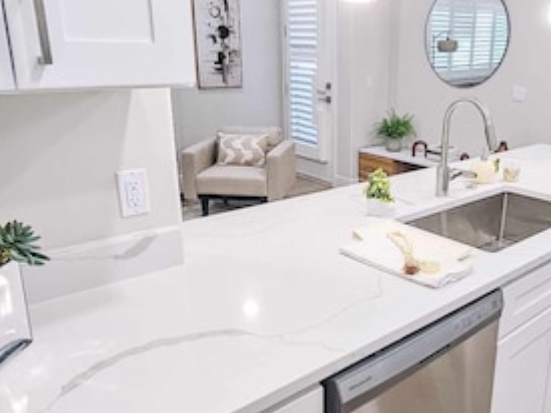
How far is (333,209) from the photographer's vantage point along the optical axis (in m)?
1.91

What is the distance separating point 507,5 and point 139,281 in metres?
3.66

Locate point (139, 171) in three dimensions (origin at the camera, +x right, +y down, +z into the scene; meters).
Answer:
(-0.33, -0.09, 1.43)

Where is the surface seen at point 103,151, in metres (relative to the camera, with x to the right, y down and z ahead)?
(-0.40, -0.13, 1.38)

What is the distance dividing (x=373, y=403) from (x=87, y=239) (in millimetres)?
797

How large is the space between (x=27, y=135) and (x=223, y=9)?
14.4 ft

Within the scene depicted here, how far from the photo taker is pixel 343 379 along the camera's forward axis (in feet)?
3.47

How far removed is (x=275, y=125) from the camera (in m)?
5.93

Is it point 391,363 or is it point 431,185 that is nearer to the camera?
point 391,363

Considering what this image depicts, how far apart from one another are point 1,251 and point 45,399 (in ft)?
0.94

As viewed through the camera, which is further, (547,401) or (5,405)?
(547,401)

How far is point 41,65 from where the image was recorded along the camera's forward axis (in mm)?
966

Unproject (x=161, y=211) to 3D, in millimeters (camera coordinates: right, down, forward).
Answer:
(-283, 14, 1486)

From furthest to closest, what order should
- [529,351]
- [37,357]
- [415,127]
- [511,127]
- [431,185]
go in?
[415,127] > [511,127] > [431,185] > [529,351] > [37,357]

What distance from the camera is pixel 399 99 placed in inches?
195

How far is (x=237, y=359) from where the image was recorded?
1.05 meters

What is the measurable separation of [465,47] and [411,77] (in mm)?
661

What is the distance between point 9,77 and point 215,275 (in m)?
0.68

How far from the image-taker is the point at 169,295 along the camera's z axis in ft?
4.41

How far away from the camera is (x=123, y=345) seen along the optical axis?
3.74 ft

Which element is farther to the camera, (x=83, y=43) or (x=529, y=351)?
(x=529, y=351)

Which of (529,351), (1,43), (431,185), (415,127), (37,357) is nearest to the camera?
(1,43)

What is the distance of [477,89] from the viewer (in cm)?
418
